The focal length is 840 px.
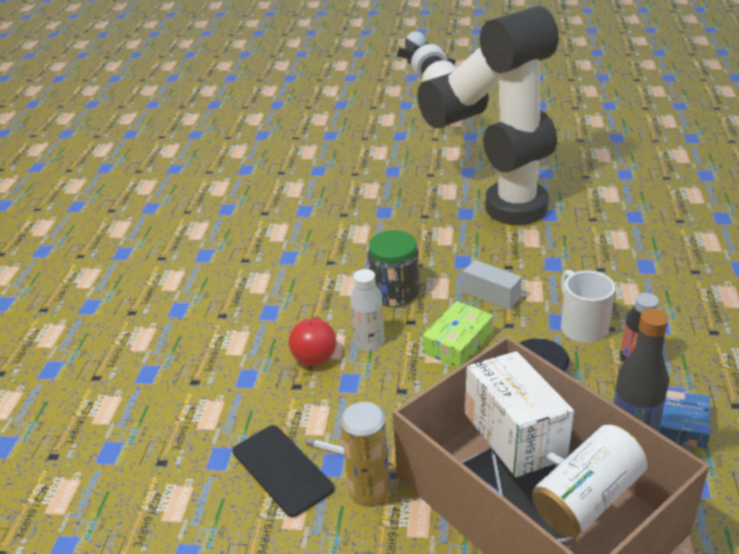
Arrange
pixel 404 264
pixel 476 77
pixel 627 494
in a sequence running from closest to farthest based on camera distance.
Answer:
pixel 627 494 < pixel 404 264 < pixel 476 77

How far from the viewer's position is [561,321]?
1.305m

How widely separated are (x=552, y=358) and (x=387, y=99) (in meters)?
0.982

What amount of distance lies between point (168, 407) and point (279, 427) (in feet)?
0.560

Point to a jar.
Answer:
[395,266]

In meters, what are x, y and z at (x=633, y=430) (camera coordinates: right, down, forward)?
(0.310, 0.180, 0.981)

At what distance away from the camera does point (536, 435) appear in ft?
3.074

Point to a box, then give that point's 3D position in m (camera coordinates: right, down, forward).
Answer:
(517, 412), at (0.166, 0.152, 0.940)

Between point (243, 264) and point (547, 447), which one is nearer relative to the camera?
point (547, 447)

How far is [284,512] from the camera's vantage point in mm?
1044

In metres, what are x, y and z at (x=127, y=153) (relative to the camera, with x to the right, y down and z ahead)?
(-0.528, -0.270, 1.840)

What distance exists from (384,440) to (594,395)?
0.259 metres

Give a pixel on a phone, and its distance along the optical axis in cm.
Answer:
(283, 471), 108.9 cm

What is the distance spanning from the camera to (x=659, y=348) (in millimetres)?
959

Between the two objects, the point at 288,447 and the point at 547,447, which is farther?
the point at 288,447

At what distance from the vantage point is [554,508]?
0.884m

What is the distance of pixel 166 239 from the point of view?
5.112 ft

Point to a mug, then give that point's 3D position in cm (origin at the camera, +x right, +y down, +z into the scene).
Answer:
(584, 312), at (31.6, 5.3, 122.9)

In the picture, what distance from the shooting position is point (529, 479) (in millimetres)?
1027

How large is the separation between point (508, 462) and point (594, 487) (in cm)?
11.5

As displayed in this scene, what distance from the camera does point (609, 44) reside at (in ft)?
7.118
